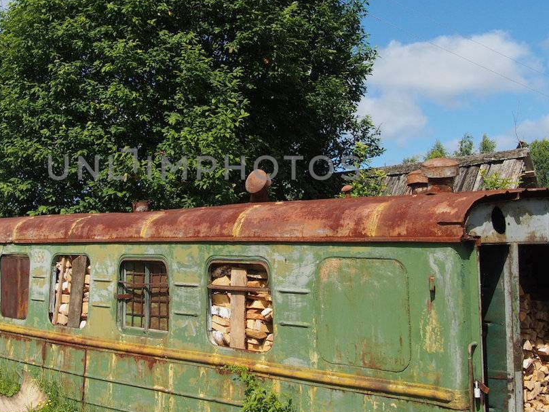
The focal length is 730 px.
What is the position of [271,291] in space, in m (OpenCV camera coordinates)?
(-0.04, 0.84, 7.29)

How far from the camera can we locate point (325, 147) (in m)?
18.4

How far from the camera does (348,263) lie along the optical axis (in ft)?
22.0

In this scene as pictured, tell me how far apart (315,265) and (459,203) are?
154 centimetres

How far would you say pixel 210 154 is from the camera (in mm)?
13640

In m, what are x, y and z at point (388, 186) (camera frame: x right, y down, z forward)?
(2.82, -0.50, 18.55)

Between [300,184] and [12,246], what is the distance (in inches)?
330

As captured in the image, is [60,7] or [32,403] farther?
[60,7]

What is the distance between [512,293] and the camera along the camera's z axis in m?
6.35

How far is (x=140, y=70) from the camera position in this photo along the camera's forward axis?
13.8 m

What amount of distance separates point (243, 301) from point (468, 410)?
2593 mm

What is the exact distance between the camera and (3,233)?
35.9ft

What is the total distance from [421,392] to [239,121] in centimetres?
876

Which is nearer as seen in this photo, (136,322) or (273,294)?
(273,294)

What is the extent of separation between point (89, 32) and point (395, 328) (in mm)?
10073

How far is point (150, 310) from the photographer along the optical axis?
8.68m

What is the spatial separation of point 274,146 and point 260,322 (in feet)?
31.2

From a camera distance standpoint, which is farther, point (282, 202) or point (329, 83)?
point (329, 83)

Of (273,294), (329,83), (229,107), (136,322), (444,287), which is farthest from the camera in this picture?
(329,83)

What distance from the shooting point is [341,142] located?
18.6m

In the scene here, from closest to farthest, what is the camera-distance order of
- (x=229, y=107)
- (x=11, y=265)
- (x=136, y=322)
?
(x=136, y=322) → (x=11, y=265) → (x=229, y=107)

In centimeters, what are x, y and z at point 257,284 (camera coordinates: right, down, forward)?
(-19, 80, 763)

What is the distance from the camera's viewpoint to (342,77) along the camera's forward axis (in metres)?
17.8
